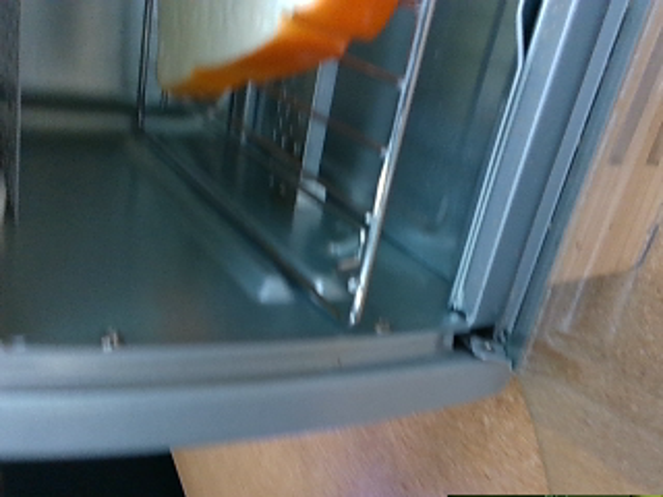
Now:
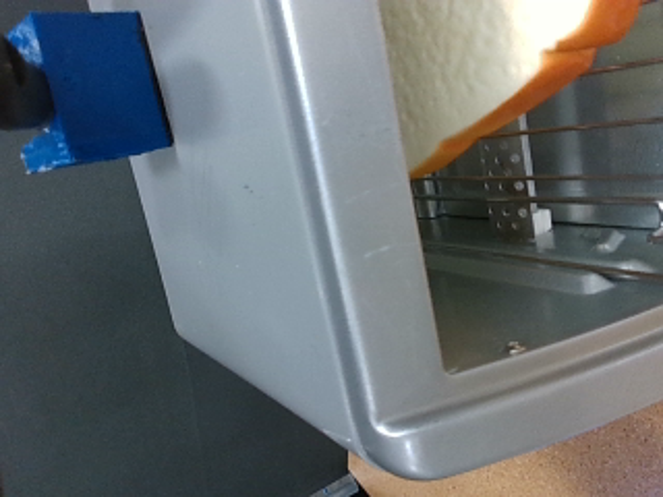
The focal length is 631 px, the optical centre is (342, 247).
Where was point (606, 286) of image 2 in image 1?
[278, 300]
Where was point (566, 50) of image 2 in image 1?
[306, 23]
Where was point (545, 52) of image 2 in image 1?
[284, 14]
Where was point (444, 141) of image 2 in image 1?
[196, 66]
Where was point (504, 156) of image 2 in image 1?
[294, 109]
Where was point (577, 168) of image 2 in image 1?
[367, 154]
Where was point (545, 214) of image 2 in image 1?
[318, 188]
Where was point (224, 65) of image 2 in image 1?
out of view
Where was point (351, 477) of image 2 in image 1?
hidden
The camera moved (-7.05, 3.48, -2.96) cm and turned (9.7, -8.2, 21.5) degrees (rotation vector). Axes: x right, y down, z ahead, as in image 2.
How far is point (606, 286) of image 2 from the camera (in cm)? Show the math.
Same point in image 1: (278, 300)
Lens distortion: small
Without the rotation = (278, 300) rotated by (-9.7, 8.2, -21.5) degrees = (411, 411)
Shift in x = 411 - 606 = -195 px
Pixels from centre = 411 - 342 = 69 px
Depth = (focal length * move right - pixels from centre * move ahead) / shift = (631 * (-7.05) - 69 * (-2.96)) / (-195) = (-4448.55 - (-204.24)) / (-195) = -4244.31 / (-195) = 21.8 cm
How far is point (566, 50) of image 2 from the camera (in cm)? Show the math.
Same point in image 1: (306, 23)
Lens distortion: small
Without the rotation = (306, 23) rotated by (-9.7, 8.2, -21.5) degrees = (338, 147)
Shift in x = 338 - 566 = -228 px
Pixels from centre = 338 - 342 = -4 px
Depth = (focal length * move right - pixels from centre * move ahead) / shift = (631 * (-7.05) - (-4) * (-2.96)) / (-228) = (-4448.55 - 11.84) / (-228) = -4460.39 / (-228) = 19.6 cm
